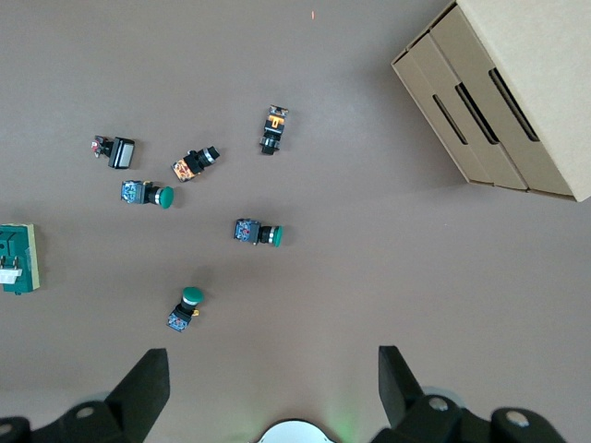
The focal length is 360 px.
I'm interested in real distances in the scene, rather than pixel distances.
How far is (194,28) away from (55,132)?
0.958 feet

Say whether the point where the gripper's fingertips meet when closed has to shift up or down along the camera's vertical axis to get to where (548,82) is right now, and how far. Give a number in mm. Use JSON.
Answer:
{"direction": "up", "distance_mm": 197}

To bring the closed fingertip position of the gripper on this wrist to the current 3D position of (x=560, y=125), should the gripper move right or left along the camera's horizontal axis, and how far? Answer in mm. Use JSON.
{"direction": "right", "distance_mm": 272}

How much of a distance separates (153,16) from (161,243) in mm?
373

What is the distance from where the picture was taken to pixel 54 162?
60.7cm

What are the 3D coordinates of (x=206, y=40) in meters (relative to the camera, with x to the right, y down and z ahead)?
(-0.147, -0.294, 0.570)

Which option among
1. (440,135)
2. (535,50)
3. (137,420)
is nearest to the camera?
(137,420)

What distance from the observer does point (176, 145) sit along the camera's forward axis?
60.2cm

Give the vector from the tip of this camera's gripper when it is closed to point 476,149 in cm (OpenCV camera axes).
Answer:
(26.1, -16.3, 33.3)

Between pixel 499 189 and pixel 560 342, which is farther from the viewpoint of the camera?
pixel 560 342

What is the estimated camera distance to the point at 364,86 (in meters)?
0.583

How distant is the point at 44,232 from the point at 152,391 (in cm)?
63.9

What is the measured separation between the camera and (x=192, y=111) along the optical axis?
0.591 meters

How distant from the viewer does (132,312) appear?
660mm

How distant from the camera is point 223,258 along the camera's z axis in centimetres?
64.0

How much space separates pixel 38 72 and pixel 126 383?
0.661m

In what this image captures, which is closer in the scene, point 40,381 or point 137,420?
point 137,420

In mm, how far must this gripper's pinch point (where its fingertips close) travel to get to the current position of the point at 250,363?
562

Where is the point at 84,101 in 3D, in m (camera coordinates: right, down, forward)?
(-0.354, -0.201, 0.588)

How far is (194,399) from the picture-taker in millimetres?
695

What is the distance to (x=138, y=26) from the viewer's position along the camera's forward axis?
0.566 m

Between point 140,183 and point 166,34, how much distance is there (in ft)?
0.796

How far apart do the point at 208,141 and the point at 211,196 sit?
0.092m

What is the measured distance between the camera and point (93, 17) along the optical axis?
0.564m

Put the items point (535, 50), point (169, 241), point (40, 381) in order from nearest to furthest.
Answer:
point (535, 50), point (169, 241), point (40, 381)

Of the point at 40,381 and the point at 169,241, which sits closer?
the point at 169,241

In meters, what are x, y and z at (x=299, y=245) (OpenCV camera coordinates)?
(0.003, 0.039, 0.635)
